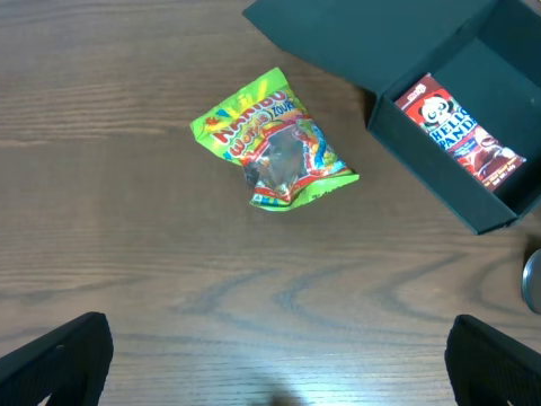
Measured at the fingertips, my distance to the Meiji panda packet at [426, 103] is 37.4 centimetres.
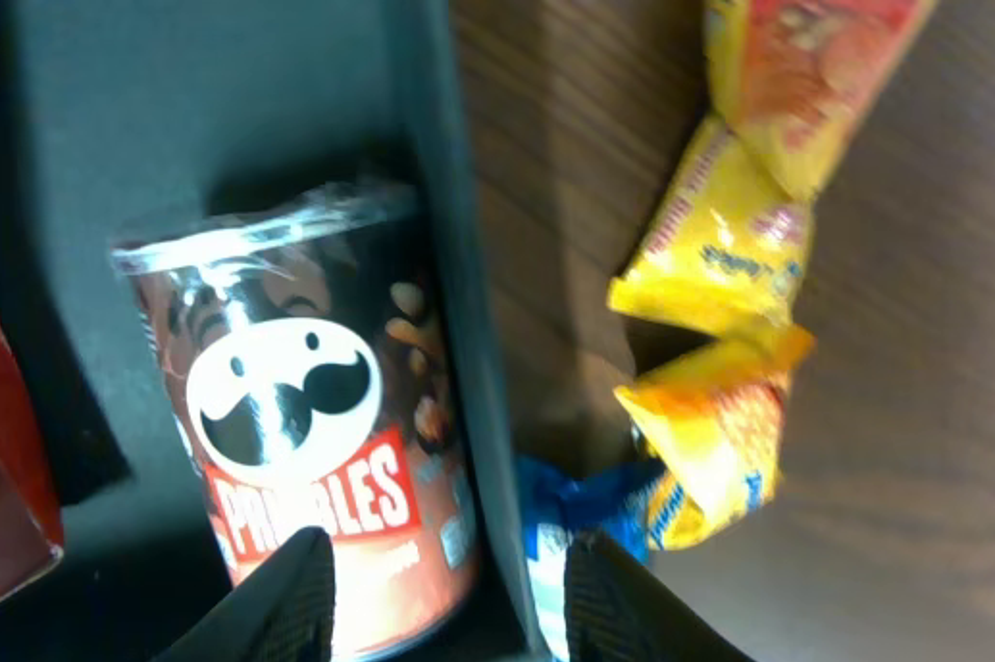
Measured at the fingertips, my distance to the yellow-orange packet at [805, 54] is 17.0 centimetres.
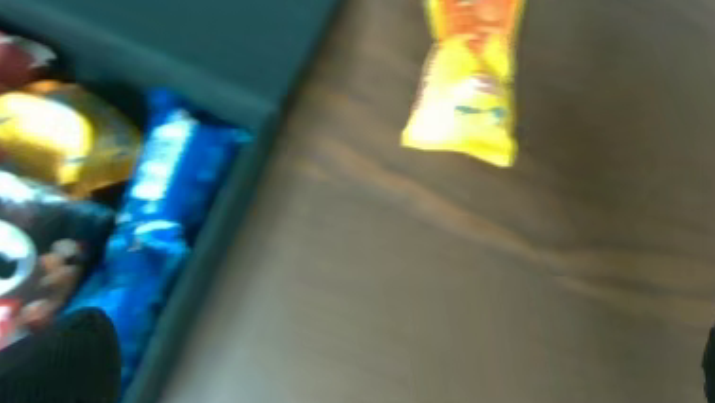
Measured at the fingertips, my distance to the blue packet at [191, 148] is 23.1 centimetres.
